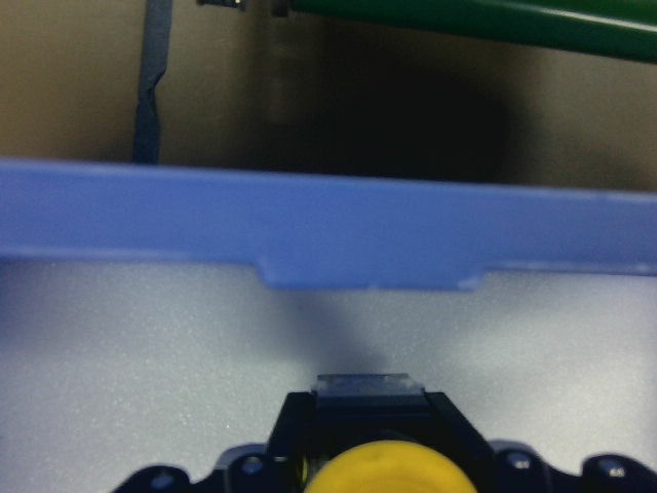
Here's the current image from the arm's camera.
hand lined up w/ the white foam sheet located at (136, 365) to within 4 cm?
nope
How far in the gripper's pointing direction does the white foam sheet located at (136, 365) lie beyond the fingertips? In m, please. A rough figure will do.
0.01
